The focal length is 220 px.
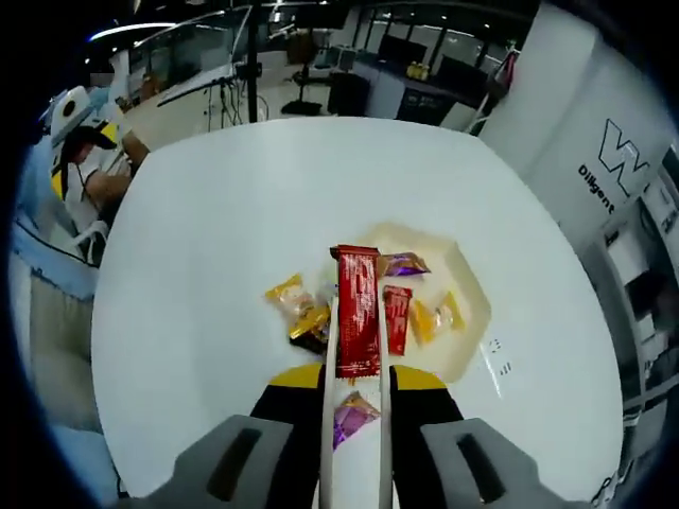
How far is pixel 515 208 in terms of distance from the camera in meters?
0.476

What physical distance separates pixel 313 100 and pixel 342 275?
3300mm

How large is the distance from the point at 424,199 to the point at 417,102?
1909 millimetres

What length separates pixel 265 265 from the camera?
266 millimetres

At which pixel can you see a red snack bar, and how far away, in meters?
(358, 312), 0.143 meters

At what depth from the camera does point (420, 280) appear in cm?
28.5

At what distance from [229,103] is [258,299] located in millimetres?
3586

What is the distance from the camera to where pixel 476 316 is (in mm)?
257

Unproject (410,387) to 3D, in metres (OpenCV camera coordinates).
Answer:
(0.024, 0.052, 0.082)

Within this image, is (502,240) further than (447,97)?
No

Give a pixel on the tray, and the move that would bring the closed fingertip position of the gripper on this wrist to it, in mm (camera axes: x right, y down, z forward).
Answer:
(467, 318), offset (139, 15, 134)

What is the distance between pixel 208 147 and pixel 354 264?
493 mm

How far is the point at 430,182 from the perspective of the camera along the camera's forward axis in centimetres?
43.0

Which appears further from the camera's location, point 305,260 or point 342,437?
point 305,260

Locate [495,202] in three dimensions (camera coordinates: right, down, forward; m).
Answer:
(0.355, -0.158, 0.460)

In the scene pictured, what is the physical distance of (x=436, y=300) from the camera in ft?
0.893

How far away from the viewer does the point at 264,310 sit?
0.776 ft

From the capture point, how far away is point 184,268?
238mm

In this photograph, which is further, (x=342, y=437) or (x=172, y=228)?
(x=172, y=228)
